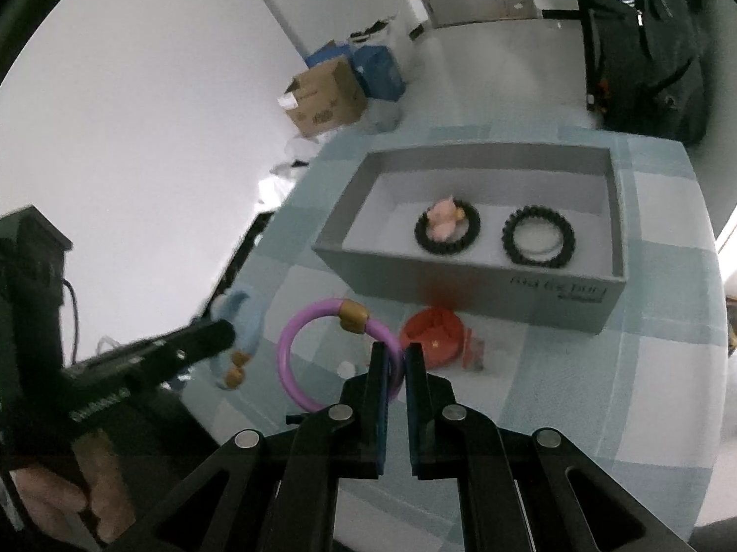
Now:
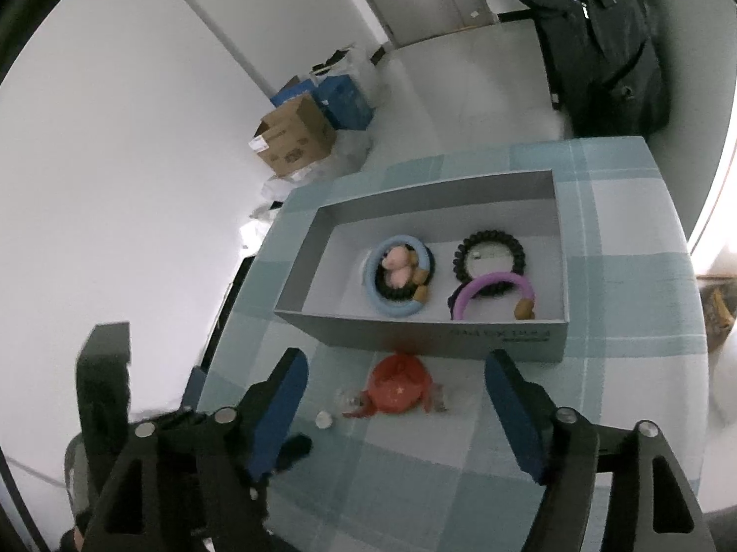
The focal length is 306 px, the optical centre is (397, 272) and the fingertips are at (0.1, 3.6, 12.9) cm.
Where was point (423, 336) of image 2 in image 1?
[471, 284]
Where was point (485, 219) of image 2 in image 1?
[536, 188]
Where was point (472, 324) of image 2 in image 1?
[535, 273]
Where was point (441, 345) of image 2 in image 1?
[486, 300]
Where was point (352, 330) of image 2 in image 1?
[388, 276]
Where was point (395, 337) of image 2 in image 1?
[438, 284]
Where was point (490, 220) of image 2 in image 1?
[542, 190]
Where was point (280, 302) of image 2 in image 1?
[320, 236]
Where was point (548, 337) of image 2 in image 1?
[602, 298]
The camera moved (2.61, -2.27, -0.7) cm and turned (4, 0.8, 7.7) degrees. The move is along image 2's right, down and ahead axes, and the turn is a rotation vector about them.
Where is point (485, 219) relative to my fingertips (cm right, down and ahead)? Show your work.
Same point in image 1: (536, 188)
Lens distortion: too large to triangulate
Depth by eye ~ 20.9 cm
Right of the camera ~ 6.2 cm
Down from the camera ~ -3.8 cm
Offset = (right, down, depth) - fingertips = (6.2, -3.8, 20.9) - (0.1, 3.6, 12.9) = (6.1, -7.4, 8.0) cm
Between the fingers? no
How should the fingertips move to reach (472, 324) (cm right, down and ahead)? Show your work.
Same point in image 1: (535, 273)
Lens distortion: too large to triangulate
Depth by eye ~ 13.2 cm
Right of the camera = (x - centre x) * depth / focal length = (472 - 397) * 13.2 / 306 = 3.2 cm
Down from the camera = (y - centre y) * depth / focal length = (324 - 272) * 13.2 / 306 = 2.2 cm
Offset = (right, down, depth) - fingertips = (3.2, 2.2, 13.2) - (0.1, 3.6, 12.9) = (3.1, -1.4, 0.3) cm
Between the fingers? maybe
